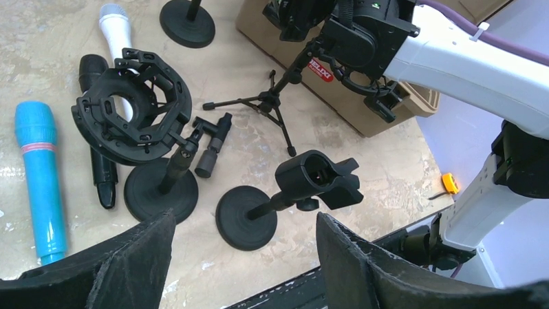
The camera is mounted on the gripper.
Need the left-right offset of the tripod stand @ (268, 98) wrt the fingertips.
right: 21 millimeters
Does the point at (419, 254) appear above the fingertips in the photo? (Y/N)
N
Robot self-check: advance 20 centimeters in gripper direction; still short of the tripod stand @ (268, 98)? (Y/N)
Y
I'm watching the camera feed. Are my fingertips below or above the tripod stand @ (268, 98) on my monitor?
below
